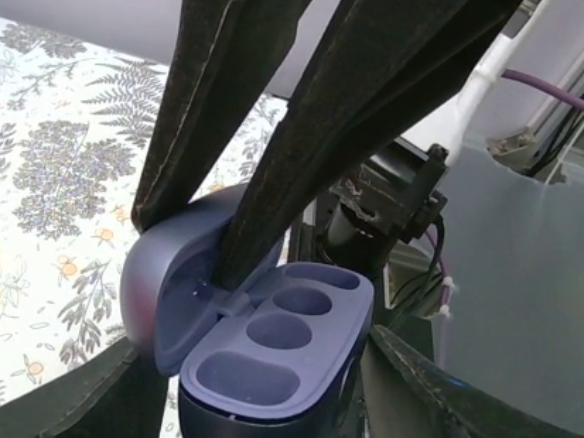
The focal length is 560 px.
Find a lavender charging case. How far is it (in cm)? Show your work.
Position in the image: (260, 353)
Opposite edges: (129, 254), (336, 413)
Size in pixels = √((336 - 129)² + (413 - 254)²) = 261 px
Actual size ≈ 4.8 cm
Distance = focal length · actual size / size in pixels = 560 · 4.8 / 261 = 10.3 cm
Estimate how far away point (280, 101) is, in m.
0.668
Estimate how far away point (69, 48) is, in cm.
62.1
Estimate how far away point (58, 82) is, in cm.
58.0
